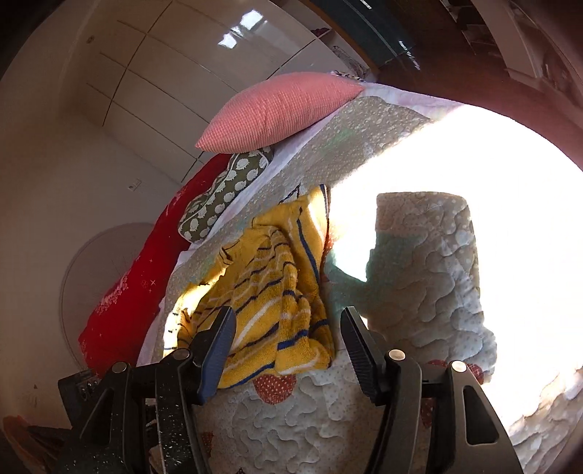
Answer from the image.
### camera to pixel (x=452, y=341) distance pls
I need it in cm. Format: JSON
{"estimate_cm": 10.2}

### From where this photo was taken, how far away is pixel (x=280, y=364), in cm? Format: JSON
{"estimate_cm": 14.6}

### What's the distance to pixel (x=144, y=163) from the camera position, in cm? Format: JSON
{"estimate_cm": 202.6}

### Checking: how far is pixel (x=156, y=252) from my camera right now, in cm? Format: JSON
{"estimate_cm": 80.7}

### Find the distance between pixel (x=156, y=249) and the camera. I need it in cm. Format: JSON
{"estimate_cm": 80.9}

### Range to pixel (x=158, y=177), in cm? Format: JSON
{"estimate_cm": 212.5}

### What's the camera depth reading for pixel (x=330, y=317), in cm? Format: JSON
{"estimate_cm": 18.8}

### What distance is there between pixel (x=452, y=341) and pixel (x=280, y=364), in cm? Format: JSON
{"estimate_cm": 11.8}

